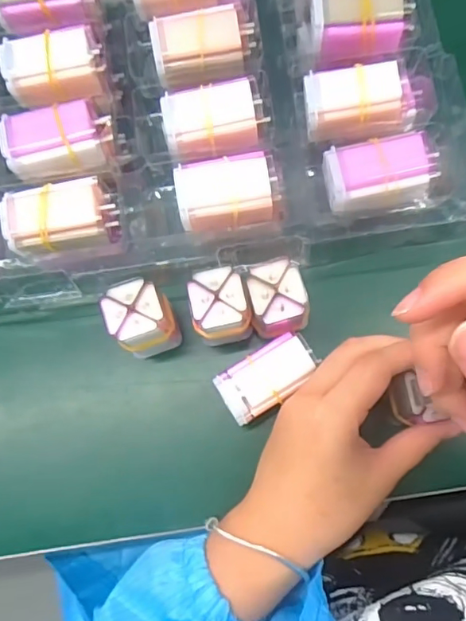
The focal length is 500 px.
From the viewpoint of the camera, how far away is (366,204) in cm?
29.3

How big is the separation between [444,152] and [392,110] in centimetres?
4.0

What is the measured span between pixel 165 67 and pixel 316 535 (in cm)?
28.5

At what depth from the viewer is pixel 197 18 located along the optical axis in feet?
1.02

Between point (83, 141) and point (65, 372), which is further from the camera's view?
point (65, 372)

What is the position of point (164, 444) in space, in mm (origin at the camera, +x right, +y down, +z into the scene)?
(-45, 88, 325)

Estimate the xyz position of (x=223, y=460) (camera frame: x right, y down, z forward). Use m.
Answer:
(-0.006, 0.098, 0.325)

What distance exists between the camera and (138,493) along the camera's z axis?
314mm

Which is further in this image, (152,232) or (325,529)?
(152,232)

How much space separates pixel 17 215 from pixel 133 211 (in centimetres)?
7.0

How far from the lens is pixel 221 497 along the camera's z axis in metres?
0.32

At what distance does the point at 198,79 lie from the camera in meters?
0.32

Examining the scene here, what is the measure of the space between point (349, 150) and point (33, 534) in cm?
30.4

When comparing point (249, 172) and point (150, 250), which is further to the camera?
point (150, 250)

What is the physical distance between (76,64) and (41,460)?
0.25m

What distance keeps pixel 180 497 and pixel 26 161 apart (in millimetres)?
229

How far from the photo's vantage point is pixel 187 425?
0.33m

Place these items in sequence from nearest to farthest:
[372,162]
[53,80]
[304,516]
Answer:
[304,516]
[372,162]
[53,80]

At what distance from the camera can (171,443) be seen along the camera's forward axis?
0.33 m

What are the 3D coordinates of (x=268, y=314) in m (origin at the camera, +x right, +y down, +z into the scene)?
(0.020, 0.003, 0.283)

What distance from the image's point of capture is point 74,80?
32.3 cm

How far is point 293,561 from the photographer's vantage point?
0.843 feet

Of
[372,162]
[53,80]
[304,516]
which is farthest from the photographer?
[53,80]
